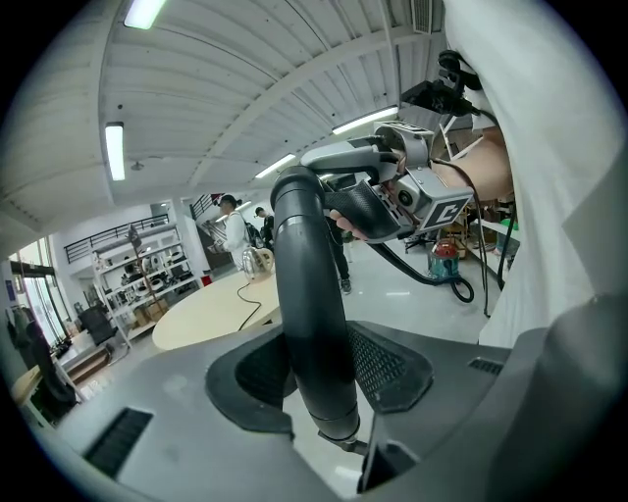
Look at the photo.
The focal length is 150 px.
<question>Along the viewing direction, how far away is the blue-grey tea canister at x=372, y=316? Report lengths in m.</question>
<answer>I can't see the blue-grey tea canister here.</answer>
